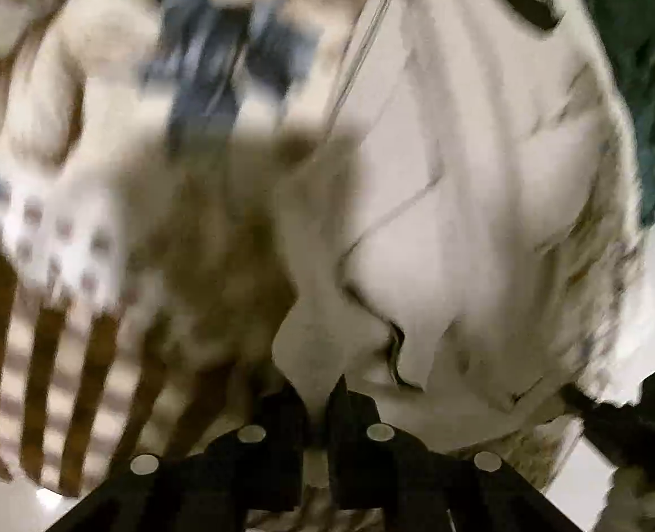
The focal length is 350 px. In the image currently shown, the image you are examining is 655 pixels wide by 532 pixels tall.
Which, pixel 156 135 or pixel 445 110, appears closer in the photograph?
pixel 156 135

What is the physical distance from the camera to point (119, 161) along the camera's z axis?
0.10 meters

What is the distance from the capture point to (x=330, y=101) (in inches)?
5.21

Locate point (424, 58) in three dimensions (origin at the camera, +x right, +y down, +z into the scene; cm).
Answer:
(5.1, -10.6, 15.0)

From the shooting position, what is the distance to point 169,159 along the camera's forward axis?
10.9cm

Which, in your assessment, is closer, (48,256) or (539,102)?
(48,256)

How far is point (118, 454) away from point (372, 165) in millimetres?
167

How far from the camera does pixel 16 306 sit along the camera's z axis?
8.7cm

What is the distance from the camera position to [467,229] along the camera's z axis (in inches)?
6.97

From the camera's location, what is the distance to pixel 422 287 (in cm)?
16.6

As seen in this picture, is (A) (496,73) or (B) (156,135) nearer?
(B) (156,135)

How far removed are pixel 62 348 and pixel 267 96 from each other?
4.82 inches

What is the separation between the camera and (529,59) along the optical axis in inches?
7.35

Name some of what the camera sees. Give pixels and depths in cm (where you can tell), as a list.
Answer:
- small white garment [466, 207]: 17.4 cm
- patterned bedspread [42, 128]

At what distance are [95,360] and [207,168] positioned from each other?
0.08 m

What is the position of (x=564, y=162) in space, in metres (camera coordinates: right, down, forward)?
(0.185, -0.081, 0.217)

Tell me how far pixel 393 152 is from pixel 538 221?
135 mm

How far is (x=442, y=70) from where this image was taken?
0.16 meters
